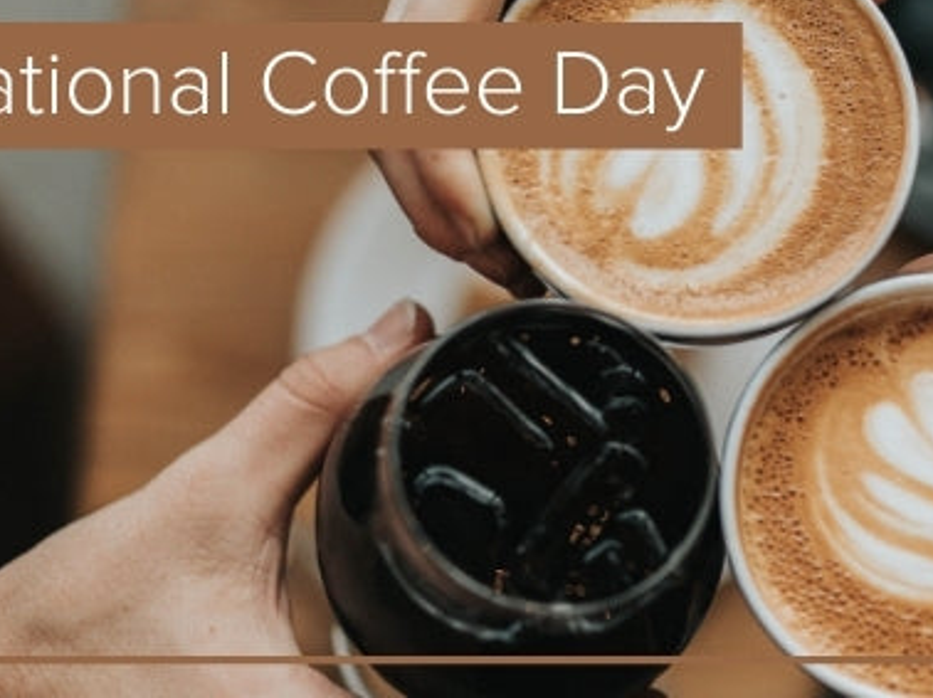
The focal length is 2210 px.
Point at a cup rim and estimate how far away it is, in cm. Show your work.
Position in the image: (514, 600)
Edge pixels: (391, 403), (697, 546)
Size in the image = sqrt((697 - 391)^2 + (546 - 403)^2) = 338 px
True size ≈ 6.7 cm
Distance from the camera = focal length * true size / size in the image = 2210 * 6.7 / 338 = 43.8 cm
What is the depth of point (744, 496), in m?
0.480
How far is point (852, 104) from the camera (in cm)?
49.8
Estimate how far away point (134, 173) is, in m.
0.594
